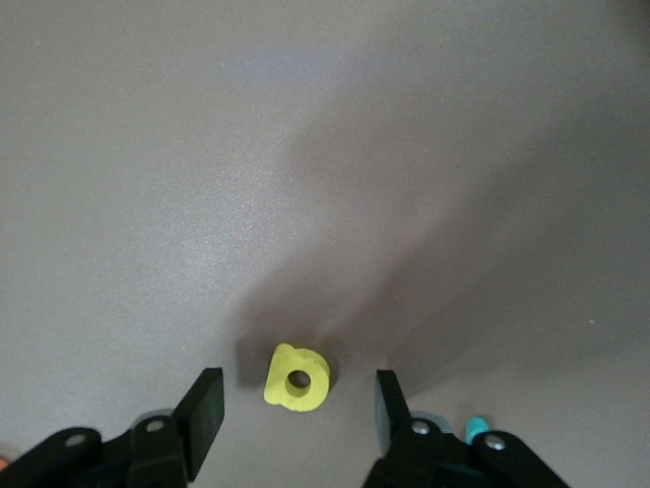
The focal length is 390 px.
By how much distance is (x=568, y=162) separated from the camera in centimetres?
13.9

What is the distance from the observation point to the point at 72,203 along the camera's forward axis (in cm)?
16.2

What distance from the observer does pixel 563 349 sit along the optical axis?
152 mm

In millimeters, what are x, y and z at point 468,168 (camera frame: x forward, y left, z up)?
(143, -51, 28)

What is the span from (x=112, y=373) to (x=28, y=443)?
0.201 feet

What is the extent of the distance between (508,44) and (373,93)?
0.159 feet

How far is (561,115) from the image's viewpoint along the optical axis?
136mm

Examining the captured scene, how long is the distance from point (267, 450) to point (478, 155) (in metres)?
0.152

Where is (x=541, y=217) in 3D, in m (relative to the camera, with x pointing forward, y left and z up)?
(0.143, -0.079, 0.010)

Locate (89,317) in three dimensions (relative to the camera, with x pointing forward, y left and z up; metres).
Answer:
(0.171, 0.104, -0.032)

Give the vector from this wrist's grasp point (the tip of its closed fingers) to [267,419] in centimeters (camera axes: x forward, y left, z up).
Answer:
(0.8, 1.5, -1.6)

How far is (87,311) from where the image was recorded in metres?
0.171

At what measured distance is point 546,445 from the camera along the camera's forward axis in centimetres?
16.0

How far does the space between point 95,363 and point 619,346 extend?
218 millimetres

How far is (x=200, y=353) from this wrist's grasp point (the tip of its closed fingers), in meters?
0.046

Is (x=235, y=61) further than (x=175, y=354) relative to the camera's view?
No

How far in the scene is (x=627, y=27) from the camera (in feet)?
0.425

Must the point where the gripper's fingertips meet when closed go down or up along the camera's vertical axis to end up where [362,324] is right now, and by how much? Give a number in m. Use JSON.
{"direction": "up", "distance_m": 0.028}

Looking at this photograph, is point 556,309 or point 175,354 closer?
point 556,309

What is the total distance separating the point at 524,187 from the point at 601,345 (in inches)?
2.72

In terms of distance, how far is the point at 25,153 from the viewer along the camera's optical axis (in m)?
0.160

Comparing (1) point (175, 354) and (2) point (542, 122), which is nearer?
(2) point (542, 122)

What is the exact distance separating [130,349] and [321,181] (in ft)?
0.368

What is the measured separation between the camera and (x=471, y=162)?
0.142 metres

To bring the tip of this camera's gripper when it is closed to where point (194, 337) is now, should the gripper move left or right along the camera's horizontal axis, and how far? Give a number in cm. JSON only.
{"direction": "left", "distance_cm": 4.6}
